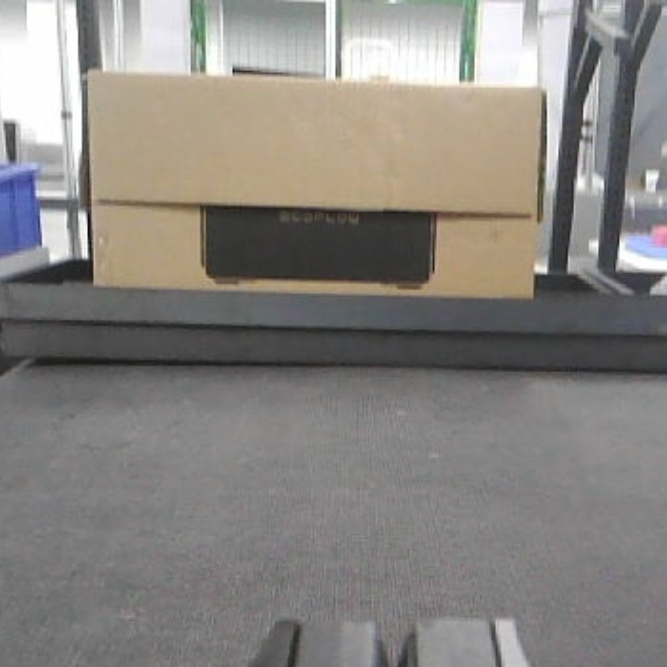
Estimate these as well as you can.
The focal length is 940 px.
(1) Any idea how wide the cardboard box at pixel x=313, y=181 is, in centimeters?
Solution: Approx. 20.7cm
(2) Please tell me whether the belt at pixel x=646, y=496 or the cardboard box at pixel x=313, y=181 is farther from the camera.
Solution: The cardboard box
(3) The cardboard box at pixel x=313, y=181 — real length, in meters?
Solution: Approx. 0.458m
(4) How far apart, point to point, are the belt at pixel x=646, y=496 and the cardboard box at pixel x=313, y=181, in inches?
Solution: Approx. 19.1in
